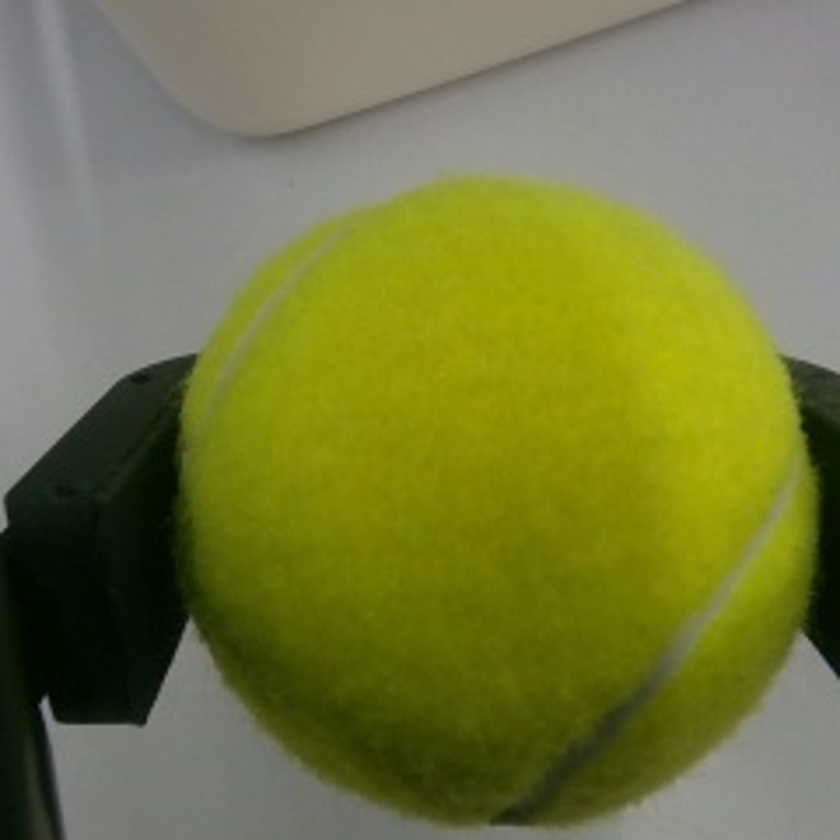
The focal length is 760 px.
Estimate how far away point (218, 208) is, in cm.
23.0
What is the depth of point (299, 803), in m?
0.204
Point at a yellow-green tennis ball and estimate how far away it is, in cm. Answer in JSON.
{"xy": [498, 512], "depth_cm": 6.5}
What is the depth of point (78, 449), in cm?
7.9
